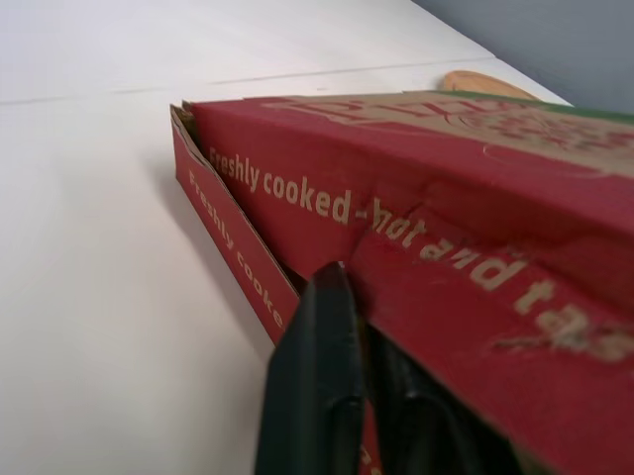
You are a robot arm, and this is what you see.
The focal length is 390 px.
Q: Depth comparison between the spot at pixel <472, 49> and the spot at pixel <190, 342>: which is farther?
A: spot at pixel <472, 49>
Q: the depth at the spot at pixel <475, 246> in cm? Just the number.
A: 7
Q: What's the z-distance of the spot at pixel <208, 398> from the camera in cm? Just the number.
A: 13
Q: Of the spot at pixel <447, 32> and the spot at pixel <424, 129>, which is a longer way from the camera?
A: spot at pixel <447, 32>
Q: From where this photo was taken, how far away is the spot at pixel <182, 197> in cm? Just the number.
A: 18
